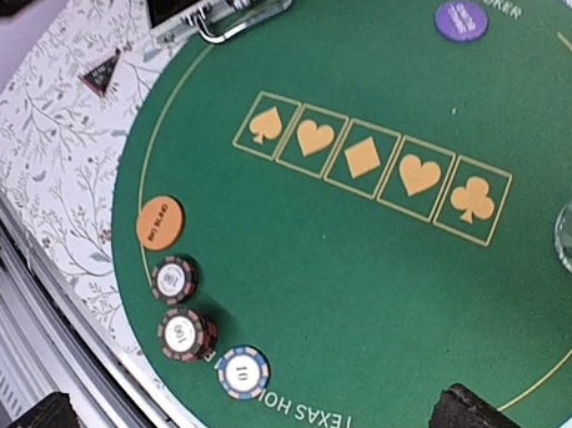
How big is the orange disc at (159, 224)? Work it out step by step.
Real size ≈ 4.8 cm
Opposite edges: (156, 249), (164, 196)
Size in the image = √((164 - 156)² + (249 - 196)²) = 54 px
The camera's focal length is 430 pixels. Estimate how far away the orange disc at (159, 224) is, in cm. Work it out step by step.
Depth = focal length · real size / size in the image = 430 · 4.8 / 54 = 38.2 cm
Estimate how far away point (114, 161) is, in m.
0.428
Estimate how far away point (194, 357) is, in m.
0.295
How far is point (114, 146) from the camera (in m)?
0.435
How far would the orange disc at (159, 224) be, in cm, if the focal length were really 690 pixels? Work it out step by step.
Depth = focal length · real size / size in the image = 690 · 4.8 / 54 = 61.3 cm
